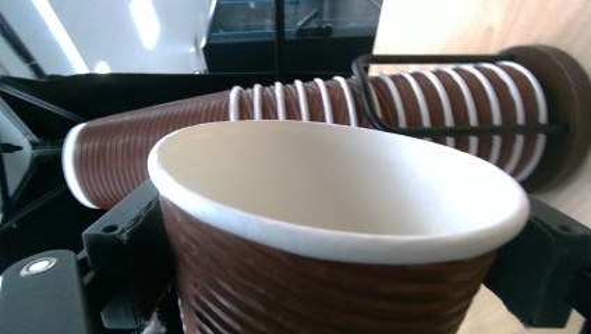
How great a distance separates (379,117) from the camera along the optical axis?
17.0 centimetres

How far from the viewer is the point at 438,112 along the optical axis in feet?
0.582

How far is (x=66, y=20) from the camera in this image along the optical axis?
299.9 cm

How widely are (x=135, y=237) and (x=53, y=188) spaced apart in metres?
2.013

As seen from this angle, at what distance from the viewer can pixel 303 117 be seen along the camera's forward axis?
0.575 ft

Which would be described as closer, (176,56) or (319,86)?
(319,86)

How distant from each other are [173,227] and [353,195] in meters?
0.075

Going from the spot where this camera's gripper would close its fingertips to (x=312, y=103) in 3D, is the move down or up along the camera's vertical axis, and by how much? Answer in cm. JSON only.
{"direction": "up", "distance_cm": 4.4}

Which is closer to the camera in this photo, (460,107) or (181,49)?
(460,107)

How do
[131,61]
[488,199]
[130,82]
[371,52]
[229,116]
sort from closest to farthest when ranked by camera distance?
1. [488,199]
2. [229,116]
3. [130,82]
4. [371,52]
5. [131,61]

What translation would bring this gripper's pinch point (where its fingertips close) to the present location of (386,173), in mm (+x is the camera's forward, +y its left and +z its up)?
(2, -26, 4)

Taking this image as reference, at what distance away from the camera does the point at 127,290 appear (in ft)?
0.217

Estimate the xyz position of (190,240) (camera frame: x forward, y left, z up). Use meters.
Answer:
(0.057, 0.020, -0.014)

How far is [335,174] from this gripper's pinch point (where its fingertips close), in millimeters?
15

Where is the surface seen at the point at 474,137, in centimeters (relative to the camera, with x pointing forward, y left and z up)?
(17.5, -10.5, 1.7)

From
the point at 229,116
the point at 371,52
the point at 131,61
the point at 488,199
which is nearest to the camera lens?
the point at 488,199

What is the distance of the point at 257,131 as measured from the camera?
0.123 m

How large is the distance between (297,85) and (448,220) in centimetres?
13.1

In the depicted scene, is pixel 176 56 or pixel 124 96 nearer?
pixel 124 96

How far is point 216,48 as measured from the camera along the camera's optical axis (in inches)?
55.78

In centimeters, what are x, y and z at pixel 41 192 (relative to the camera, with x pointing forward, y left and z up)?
(161.1, 135.8, -14.0)

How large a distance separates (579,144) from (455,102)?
0.072 m

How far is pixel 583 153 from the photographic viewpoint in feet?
0.572

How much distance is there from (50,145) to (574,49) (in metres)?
2.025

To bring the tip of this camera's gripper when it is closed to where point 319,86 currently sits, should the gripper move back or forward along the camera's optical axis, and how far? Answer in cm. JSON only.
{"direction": "forward", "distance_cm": 7.7}

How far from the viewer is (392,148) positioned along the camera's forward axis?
11.7 centimetres
